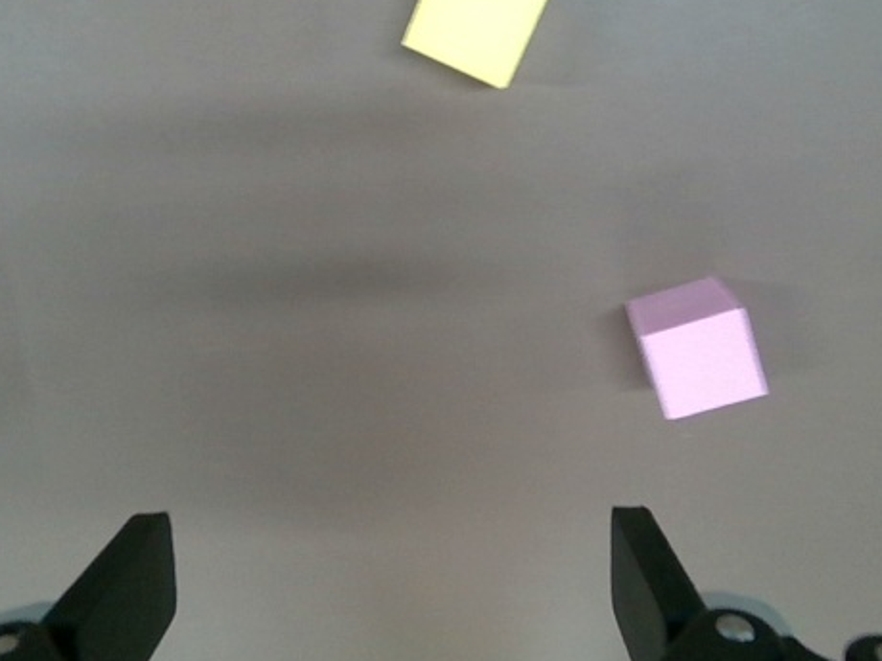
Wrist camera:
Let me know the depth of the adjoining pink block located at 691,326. 44.2 cm.
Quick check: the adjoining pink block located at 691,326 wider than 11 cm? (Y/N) N.
